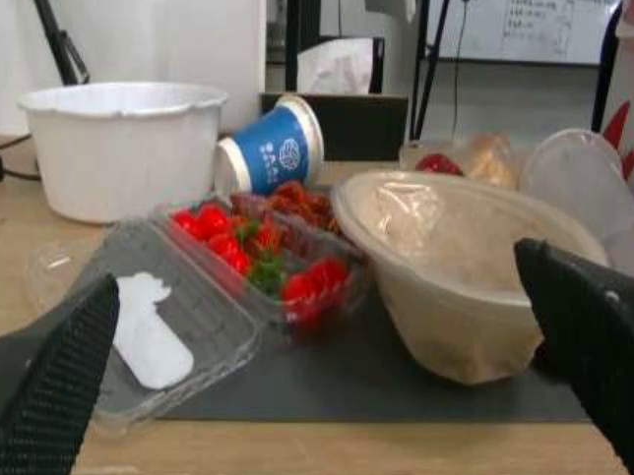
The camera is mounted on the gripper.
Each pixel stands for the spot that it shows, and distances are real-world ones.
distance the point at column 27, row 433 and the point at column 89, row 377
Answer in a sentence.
The vector from the point at column 27, row 433 to the point at column 89, row 377 has a length of 24 millimeters.
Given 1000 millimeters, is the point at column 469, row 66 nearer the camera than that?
No
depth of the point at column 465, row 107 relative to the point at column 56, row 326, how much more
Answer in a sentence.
The depth gap between the point at column 56, row 326 and the farther point at column 465, row 107 is 2911 millimeters.
